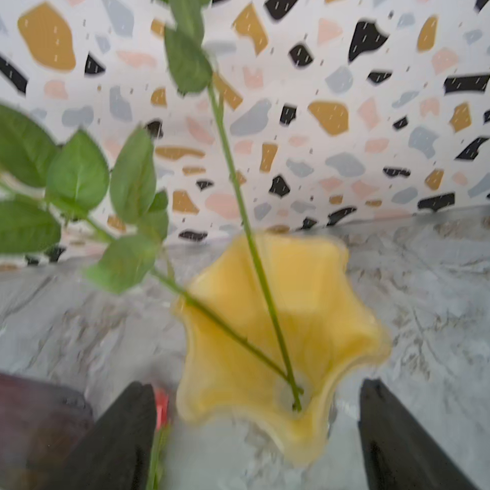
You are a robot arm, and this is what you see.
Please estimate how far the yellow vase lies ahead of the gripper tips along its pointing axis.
Approx. 117 mm.
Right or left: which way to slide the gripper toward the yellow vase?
That's right.
